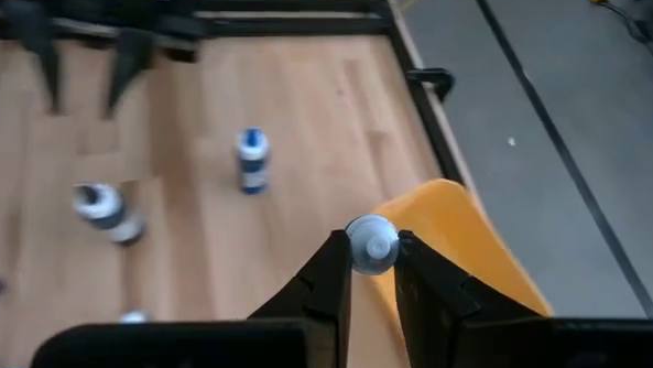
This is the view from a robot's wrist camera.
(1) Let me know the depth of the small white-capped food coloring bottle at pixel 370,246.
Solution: About 10.1 cm
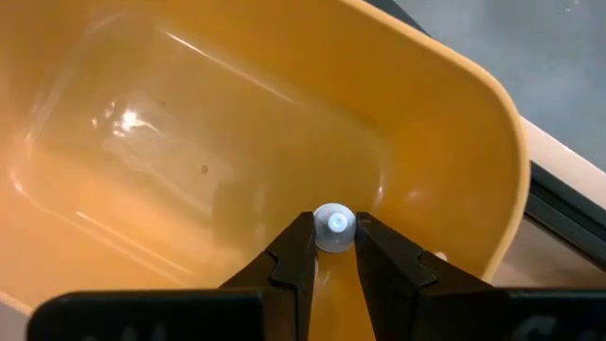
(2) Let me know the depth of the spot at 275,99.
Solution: About 15.3 cm
